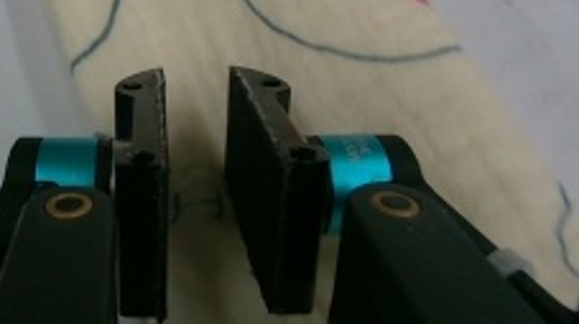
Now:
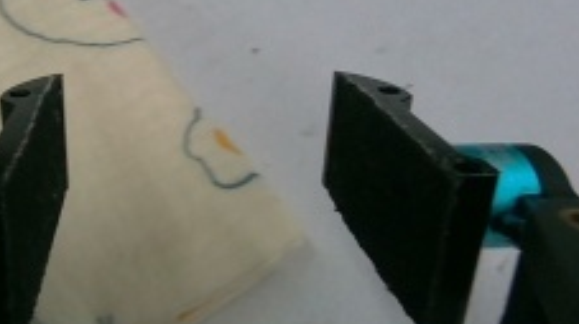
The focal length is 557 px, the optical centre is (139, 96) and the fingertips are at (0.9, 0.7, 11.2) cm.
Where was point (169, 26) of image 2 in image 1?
[477, 29]
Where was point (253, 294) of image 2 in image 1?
out of view
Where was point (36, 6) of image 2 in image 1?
out of view
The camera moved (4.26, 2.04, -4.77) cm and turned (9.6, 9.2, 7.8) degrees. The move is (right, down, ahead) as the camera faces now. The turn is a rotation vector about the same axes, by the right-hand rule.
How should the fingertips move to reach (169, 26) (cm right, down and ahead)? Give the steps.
Same point in image 1: (477, 29)
Lens distortion: small
Corrected for the turn = (477, 29) rotated by (-9.6, -9.2, -7.8) degrees = (357, 89)
Shift in x = 357 - 169 = 188 px
Pixels from centre = 357 - 139 = 218 px
Depth = (focal length * move right - pixels from centre * move ahead) / shift = (557 * 4.26 - 218 * (-4.77)) / 188 = (2372.82 - (-1039.86)) / 188 = 3412.68 / 188 = 18.2 cm
Right of the camera = (x - centre x) * depth / focal length = (169 - 139) * 18.2 / 557 = 1.0 cm
Down from the camera = (y - centre y) * depth / focal length = (26 - 96) * 18.2 / 557 = -2.3 cm
From the fingertips = (right, down, depth) - fingertips = (1.0, -2.3, 18.2) - (0.9, 0.7, 11.2) = (0.1, -3.0, 7.0) cm
Would closing now pinch that exact spot? no
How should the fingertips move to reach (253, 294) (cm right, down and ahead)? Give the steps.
Same point in image 1: out of view, so can't triangulate
Estimated depth ~ 13.0 cm
Right of the camera = (x - centre x) * depth / focal length = (253 - 139) * 13.0 / 557 = 2.7 cm
Down from the camera = (y - centre y) * depth / focal length = (294 - 96) * 13.0 / 557 = 4.6 cm
From the fingertips = (right, down, depth) - fingertips = (2.7, 4.6, 13.0) - (0.9, 0.7, 11.2) = (1.8, 3.9, 1.8) cm
Would closing now pinch that exact spot? no
